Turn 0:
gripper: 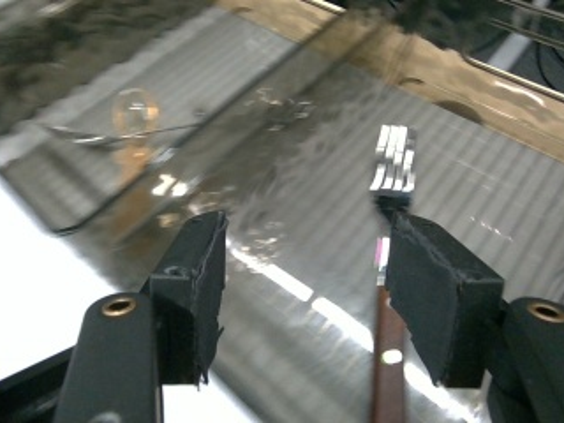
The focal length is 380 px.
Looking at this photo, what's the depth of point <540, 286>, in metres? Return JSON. {"estimate_m": 0.213}
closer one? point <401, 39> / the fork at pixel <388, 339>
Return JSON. {"estimate": "fork at pixel <388, 339>"}
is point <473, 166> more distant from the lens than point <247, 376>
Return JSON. {"estimate": true}
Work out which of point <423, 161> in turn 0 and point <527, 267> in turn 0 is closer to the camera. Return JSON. {"estimate": "point <527, 267> in turn 0"}
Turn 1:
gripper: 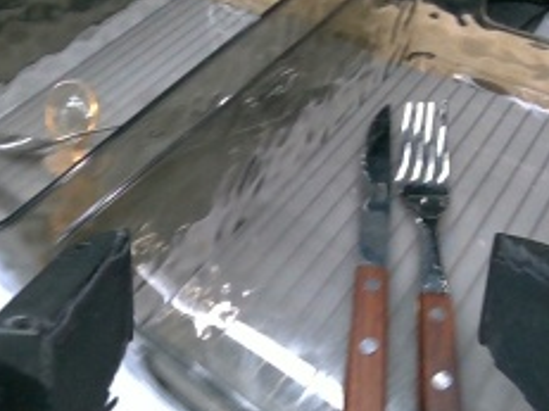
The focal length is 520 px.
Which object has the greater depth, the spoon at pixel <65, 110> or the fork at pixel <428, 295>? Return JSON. {"estimate": "spoon"}
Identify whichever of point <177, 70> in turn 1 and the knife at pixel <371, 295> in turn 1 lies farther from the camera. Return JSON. {"estimate": "point <177, 70> in turn 1"}
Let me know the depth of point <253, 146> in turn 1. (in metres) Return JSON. {"estimate_m": 0.226}
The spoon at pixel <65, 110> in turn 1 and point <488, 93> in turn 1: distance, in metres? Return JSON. {"estimate_m": 0.248}
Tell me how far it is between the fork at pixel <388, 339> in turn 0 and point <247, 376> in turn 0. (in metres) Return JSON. {"estimate_m": 0.073}
